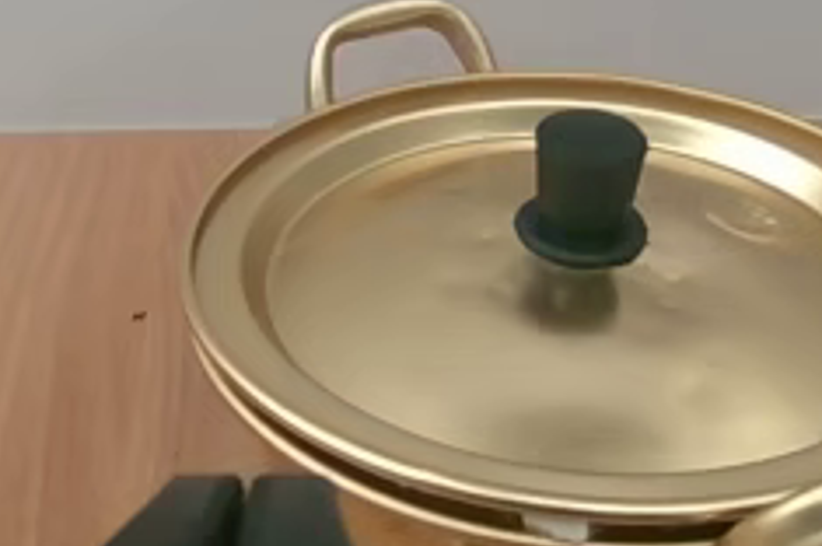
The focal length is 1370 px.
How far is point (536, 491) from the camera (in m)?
0.224
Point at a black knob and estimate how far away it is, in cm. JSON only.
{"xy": [585, 225], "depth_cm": 28.0}
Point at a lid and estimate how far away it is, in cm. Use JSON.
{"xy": [435, 288], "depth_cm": 27.8}
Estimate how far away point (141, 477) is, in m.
0.337
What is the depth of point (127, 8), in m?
0.471
